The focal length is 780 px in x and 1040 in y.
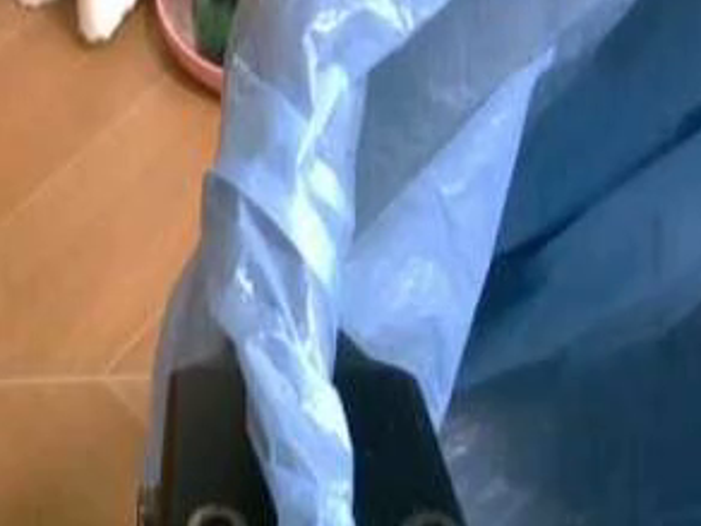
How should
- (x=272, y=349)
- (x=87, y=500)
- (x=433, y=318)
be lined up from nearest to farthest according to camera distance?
(x=272, y=349) < (x=433, y=318) < (x=87, y=500)

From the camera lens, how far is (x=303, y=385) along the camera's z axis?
0.095m

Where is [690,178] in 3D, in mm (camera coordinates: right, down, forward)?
(79, -14, 203)

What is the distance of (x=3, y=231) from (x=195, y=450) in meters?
0.527

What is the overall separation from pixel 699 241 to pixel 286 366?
14.6 centimetres

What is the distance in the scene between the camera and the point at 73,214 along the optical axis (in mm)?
590

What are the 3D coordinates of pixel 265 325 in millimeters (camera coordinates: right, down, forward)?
(-10, 6, 94)

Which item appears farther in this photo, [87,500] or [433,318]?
[87,500]

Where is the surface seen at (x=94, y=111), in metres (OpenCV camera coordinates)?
(-0.220, -0.098, 0.652)

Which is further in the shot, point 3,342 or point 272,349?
point 3,342

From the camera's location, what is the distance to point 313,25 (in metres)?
0.099

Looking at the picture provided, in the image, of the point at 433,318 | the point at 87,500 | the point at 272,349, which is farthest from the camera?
the point at 87,500

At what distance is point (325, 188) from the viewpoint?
0.099m

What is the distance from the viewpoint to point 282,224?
9.4 cm

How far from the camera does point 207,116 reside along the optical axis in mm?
671

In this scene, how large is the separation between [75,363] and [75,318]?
0.100 ft

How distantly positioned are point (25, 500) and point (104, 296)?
0.441 feet

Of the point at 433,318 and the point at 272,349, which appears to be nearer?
the point at 272,349

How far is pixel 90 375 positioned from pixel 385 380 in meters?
0.442

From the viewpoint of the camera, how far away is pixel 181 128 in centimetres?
65.7

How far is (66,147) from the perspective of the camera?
62.5 cm

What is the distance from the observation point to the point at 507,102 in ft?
0.466

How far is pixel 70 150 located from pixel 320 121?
1.895 ft
